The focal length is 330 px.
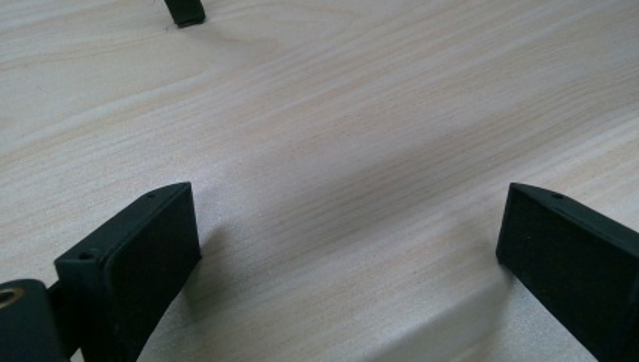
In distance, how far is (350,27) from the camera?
17.0cm

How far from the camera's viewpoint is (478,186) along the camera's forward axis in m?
0.13

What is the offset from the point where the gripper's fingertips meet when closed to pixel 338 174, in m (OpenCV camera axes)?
(-0.003, -0.009, 0.017)

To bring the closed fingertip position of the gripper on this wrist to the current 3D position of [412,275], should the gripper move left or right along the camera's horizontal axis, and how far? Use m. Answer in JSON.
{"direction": "right", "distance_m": 0.022}

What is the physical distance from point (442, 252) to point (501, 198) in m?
0.03

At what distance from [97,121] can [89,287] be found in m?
0.10

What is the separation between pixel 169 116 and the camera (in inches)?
5.54

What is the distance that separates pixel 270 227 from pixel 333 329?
0.134ft

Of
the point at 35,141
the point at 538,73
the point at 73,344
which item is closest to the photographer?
the point at 73,344

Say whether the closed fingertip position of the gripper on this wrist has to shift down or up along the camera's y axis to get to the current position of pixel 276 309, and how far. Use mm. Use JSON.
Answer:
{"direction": "down", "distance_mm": 35}

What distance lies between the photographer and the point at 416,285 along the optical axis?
0.11 meters

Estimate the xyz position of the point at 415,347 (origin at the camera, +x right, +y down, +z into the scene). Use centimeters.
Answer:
(3.1, 5.2, 10.2)

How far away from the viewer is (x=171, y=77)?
151 millimetres

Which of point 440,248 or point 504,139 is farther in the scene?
point 504,139

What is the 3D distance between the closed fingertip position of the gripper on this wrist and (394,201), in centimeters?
2.2

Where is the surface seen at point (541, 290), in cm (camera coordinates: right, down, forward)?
(5.5, 2.7, 8.0)

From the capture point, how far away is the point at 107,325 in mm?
63

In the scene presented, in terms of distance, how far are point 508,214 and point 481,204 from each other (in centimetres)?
3.5

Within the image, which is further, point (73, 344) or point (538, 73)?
point (538, 73)

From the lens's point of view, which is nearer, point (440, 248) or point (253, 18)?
point (440, 248)

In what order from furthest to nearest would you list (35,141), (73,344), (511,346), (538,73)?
(538,73) → (35,141) → (511,346) → (73,344)

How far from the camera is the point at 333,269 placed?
0.11 meters

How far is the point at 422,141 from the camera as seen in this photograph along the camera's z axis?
0.14 m

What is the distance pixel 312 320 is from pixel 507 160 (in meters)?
0.10

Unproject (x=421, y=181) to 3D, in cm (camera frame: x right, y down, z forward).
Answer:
(4.1, 0.0, 12.9)

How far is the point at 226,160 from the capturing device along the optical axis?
0.431ft

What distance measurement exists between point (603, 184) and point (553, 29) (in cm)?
9.4
